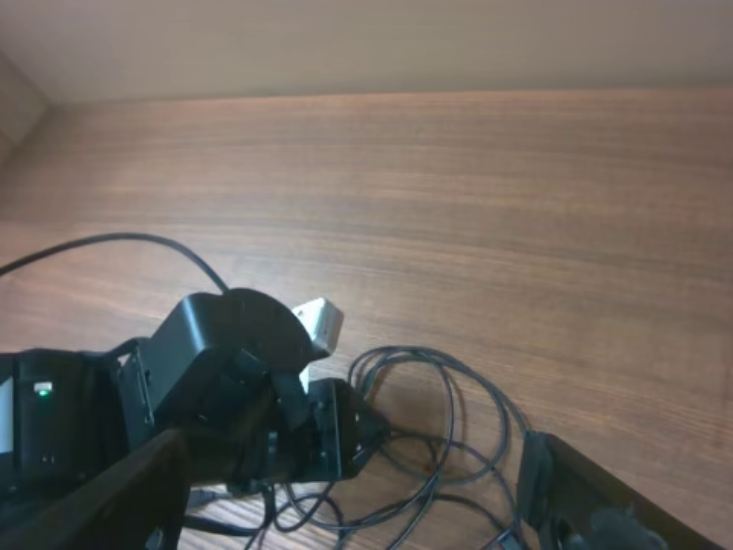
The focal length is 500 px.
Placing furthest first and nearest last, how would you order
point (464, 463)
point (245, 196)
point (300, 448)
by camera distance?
point (245, 196)
point (464, 463)
point (300, 448)

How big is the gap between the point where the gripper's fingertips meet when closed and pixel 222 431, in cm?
18.7

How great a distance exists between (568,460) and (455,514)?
333mm

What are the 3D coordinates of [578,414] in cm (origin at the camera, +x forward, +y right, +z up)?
(38.5, 16.4, -10.9)

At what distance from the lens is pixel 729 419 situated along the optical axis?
353 millimetres

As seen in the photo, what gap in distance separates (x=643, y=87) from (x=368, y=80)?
0.335 meters

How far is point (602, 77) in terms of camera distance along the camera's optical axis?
56.1 centimetres

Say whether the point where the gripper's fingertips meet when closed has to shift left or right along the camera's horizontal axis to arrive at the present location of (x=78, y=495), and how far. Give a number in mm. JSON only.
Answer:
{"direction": "left", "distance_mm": 37}

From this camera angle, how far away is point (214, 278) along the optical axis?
0.575 metres

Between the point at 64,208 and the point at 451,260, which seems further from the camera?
the point at 64,208

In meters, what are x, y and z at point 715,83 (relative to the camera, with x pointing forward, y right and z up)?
(0.515, 0.364, 0.200)

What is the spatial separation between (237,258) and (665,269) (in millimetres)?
440

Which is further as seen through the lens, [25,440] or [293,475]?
[293,475]

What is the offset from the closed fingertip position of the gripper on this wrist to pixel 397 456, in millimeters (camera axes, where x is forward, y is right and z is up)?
(314, 27, -115)

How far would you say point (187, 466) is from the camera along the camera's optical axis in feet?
0.310

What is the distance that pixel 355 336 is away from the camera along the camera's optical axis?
1.578 ft

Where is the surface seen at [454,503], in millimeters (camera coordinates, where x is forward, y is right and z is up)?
(378, 67, -175)

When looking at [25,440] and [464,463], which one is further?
[464,463]

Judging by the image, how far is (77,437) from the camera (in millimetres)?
223

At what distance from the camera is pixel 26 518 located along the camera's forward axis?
201mm

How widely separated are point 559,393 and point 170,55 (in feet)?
2.369

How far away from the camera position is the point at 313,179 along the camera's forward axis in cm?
62.0

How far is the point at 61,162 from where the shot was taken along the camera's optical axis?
837mm

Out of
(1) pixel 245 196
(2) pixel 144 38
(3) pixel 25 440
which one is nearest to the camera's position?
(3) pixel 25 440

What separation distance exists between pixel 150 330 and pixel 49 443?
0.371 m

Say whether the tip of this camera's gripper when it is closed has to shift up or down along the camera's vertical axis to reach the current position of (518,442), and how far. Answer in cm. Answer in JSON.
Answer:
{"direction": "down", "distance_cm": 9.6}

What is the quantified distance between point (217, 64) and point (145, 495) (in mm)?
777
